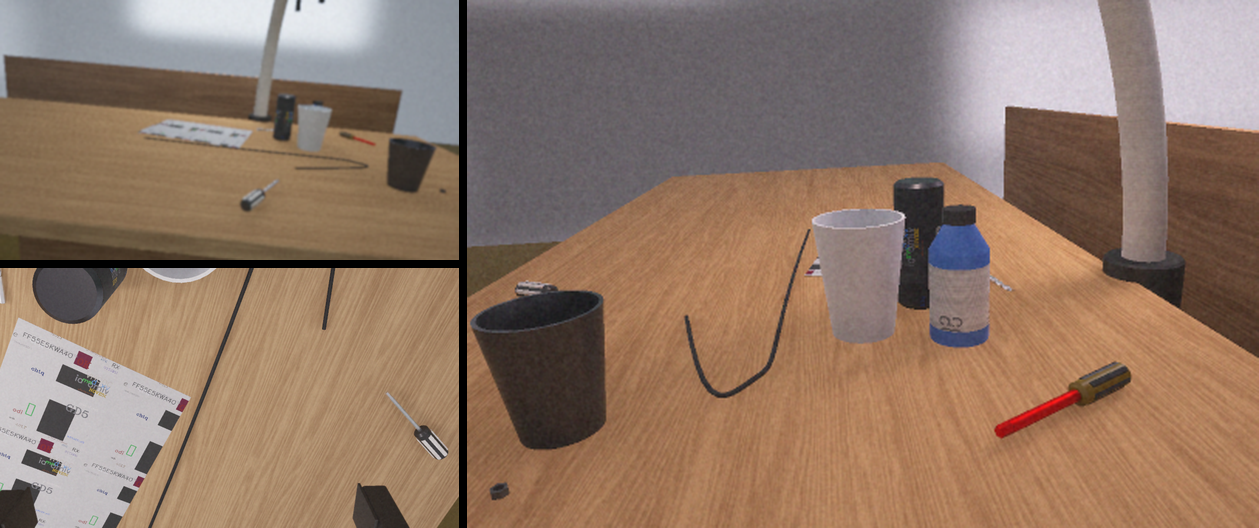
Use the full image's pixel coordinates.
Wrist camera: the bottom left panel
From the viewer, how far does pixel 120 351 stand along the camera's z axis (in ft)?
1.60

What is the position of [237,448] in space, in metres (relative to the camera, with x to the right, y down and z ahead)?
(0.010, 0.066, 0.557)

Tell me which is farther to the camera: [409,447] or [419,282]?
[409,447]

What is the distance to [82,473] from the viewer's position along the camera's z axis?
21.99 inches

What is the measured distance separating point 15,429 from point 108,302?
0.669 feet

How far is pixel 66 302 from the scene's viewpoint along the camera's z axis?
0.33m

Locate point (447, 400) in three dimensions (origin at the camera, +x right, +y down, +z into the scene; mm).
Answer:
(280, 4, 546)

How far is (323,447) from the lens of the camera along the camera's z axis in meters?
0.56

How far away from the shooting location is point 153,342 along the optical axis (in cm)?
48.5

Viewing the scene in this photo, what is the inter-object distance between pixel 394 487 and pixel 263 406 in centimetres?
23.6

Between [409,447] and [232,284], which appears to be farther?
[409,447]

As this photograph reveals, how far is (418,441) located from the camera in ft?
1.87

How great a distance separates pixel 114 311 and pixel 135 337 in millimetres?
36

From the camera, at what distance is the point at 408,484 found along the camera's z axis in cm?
60.3

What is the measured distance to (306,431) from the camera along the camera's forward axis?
0.55m

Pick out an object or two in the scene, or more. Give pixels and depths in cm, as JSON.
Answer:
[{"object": "screwdriver", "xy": [424, 434], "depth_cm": 54.3}, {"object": "can", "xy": [75, 291], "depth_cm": 32.4}]

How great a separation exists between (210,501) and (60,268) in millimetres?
381

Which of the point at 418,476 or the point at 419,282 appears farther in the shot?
the point at 418,476
